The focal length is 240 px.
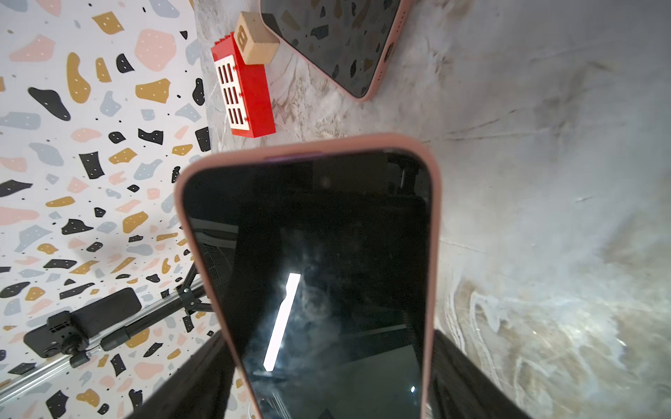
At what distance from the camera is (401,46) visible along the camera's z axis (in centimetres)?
15.1

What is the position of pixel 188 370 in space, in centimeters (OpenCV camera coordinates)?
(-4.3, 4.6, 7.1)

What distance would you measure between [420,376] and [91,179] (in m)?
0.595

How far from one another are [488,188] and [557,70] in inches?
2.35

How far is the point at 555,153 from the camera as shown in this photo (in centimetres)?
11.6

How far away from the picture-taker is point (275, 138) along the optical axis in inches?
12.03

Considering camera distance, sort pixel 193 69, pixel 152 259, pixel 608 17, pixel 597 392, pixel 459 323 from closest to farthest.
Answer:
pixel 608 17, pixel 597 392, pixel 459 323, pixel 193 69, pixel 152 259

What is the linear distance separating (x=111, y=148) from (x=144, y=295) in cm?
47.9

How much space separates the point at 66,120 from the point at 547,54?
0.568m

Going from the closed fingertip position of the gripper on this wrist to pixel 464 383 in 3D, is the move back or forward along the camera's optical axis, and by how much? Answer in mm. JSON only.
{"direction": "back", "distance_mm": 27}

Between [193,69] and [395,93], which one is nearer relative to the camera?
[395,93]

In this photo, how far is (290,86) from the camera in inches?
9.68

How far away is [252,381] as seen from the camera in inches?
3.66

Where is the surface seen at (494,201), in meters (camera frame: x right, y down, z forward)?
(0.100, -0.004, 0.143)

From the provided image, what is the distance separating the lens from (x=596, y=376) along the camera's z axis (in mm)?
136

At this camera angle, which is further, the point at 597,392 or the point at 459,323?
the point at 459,323

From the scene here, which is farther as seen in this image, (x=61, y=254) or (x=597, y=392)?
(x=61, y=254)

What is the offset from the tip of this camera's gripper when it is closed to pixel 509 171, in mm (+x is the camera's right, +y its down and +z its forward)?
(100, -70, 37)

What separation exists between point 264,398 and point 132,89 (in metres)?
0.491

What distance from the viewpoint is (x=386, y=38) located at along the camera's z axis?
0.480 feet

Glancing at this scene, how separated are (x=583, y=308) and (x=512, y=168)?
3.20 inches

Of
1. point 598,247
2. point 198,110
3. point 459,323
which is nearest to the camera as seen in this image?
point 598,247

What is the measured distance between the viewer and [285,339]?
0.086m

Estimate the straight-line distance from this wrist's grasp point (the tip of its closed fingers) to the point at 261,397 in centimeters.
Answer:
3.6

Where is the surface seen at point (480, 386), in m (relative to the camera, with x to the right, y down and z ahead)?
(0.042, 0.047, 0.066)

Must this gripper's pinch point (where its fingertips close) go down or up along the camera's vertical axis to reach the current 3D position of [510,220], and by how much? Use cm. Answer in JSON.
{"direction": "up", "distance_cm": 4.4}

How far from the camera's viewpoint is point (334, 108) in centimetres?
21.3
